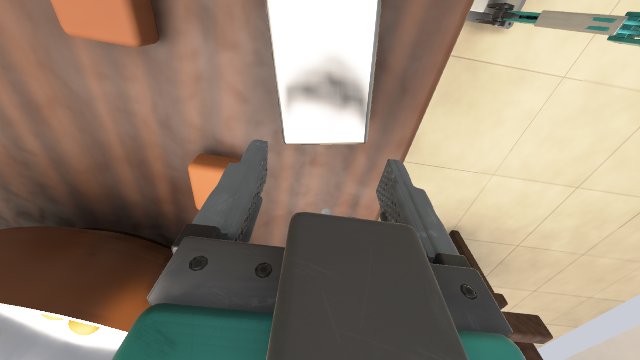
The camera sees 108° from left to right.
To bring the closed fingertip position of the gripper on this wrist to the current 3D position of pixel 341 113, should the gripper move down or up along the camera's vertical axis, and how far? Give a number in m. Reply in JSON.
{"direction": "up", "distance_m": 0.042}

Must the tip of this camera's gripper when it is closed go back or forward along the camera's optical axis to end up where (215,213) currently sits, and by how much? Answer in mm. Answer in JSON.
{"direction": "back", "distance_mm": 66}

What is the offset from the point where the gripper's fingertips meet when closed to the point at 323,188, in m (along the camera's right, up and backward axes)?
(0.000, -0.018, -0.106)

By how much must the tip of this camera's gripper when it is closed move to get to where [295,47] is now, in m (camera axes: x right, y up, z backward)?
(-0.019, 0.077, 0.007)

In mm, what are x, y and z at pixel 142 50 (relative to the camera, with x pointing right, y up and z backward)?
(-140, 102, -186)

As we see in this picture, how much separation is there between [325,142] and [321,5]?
0.089 metres

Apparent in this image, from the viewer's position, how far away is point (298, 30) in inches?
5.74

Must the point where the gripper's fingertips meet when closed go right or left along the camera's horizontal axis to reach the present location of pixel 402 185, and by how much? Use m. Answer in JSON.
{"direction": "right", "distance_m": 0.042}

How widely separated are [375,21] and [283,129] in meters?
0.094

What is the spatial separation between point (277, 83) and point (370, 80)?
0.065 m

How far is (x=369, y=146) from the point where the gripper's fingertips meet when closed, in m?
0.089

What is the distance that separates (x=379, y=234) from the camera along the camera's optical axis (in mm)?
54

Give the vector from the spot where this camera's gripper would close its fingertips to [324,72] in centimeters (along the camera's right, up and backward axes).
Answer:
(-0.1, 6.5, -0.2)

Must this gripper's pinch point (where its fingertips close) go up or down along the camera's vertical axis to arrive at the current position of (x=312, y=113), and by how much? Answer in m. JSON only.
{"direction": "up", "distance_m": 0.042}

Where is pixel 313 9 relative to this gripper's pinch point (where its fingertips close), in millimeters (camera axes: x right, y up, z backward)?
(-8, 93, 19)

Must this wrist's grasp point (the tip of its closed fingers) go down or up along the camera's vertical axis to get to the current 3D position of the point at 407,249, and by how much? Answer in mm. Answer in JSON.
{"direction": "down", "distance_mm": 23}

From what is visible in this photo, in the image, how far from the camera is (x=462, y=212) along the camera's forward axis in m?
1.282

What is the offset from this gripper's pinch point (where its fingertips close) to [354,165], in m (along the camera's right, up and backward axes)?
(0.032, 0.007, -0.087)

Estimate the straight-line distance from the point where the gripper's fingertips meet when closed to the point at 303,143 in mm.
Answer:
44

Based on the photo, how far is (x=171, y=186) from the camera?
0.267m
